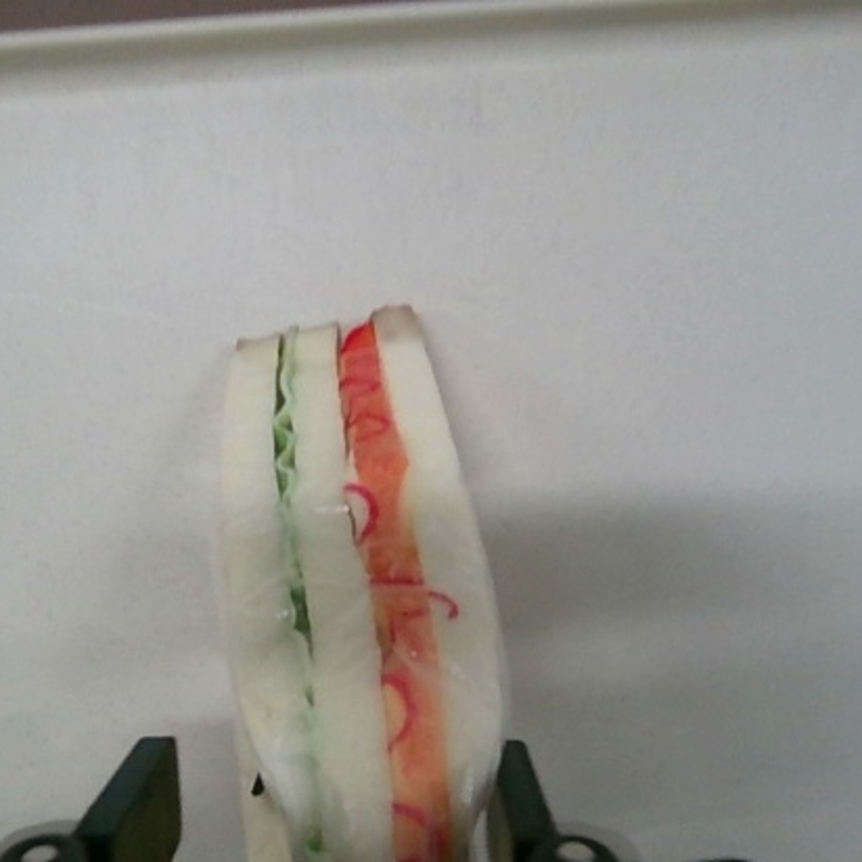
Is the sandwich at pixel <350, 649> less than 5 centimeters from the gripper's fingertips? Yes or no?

yes

